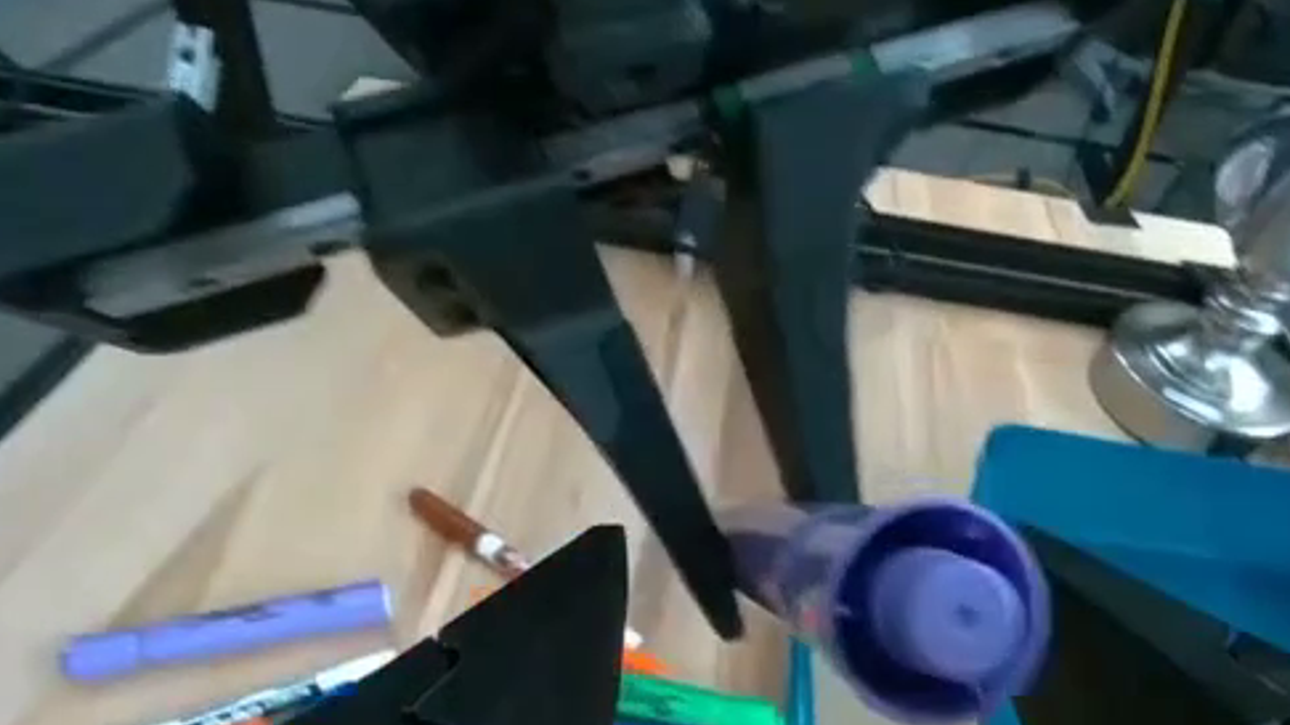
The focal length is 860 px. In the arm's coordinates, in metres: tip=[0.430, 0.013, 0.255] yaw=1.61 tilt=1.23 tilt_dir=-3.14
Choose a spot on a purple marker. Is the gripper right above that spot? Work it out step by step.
Purple marker: pixel (343, 609)
Going straight down, the gripper lands at: (820, 553)
Gap right in the picture ≈ -0.153 m
Gap up in the picture ≈ 0.150 m (measured parallel to the ground, though from here the point appears below the landing spot)
Picture right, in the arm's axes = (cos(yaw), sin(yaw)) = (cos(1.61), sin(1.61)) = (-0.039, 0.999)
Picture up, in the arm's axes = (-sin(yaw), cos(yaw)) = (-0.999, -0.039)
Move = gap right × picture right + gap up × picture up = -0.153 × (-0.039, 0.999) + 0.150 × (-0.999, -0.039) = (-0.144, -0.159) m
Goal = tip + move = (0.430, 0.013) + (-0.144, -0.159) = (0.286, -0.146) m
Length of the move = √((-0.144)² + (-0.159)²) = 0.215 m
Lined up (within 0.02 m)? 0.215 ≥ 0.02, so no
